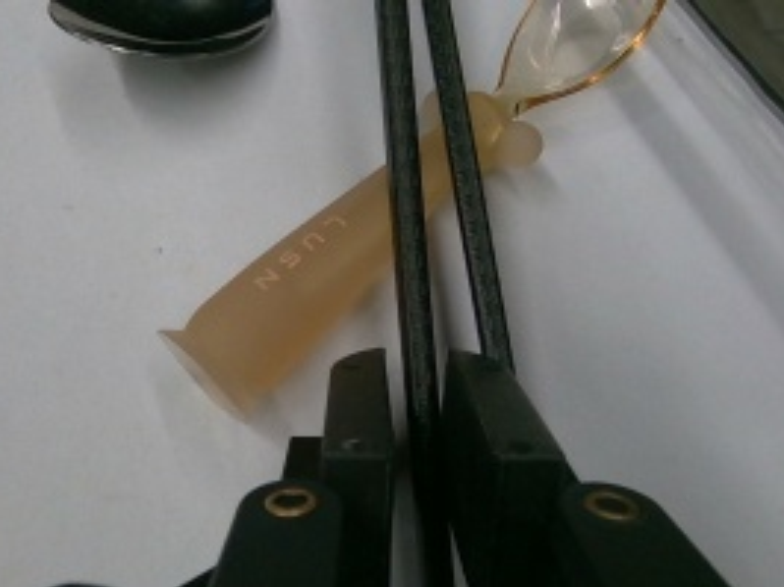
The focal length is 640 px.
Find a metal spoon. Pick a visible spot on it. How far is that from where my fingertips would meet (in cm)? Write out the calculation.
Where the fingertips would meet: at (400, 403), depth ≈ 11.2 cm
Metal spoon: at (166, 28), depth ≈ 13.3 cm
Ahead = object depth − fingertip depth = 13.3 − 11.2 = 2.1 cm
Right of the fingertips ≈ -4.7 cm
Down from the fingertips ≈ -7.7 cm
Total distance = √(ahead² + right² + down²) = √(2.1² + (-4.7)² + (-7.7)²) = 9.3 cm
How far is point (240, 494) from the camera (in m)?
0.11
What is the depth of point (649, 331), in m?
0.12
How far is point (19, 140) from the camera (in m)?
0.14
